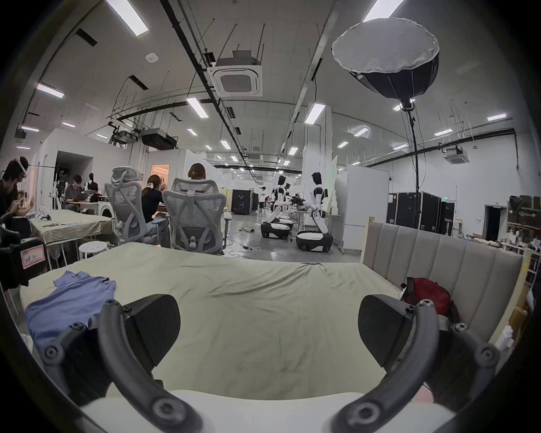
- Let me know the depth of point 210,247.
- 1.33 m.
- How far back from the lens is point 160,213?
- 1.65 m.
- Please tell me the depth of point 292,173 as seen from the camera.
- 7.49 m.
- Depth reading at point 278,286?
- 0.76 m.
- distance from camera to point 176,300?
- 0.52 m.
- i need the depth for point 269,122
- 6.53 m.
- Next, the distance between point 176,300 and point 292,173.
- 7.52 m.
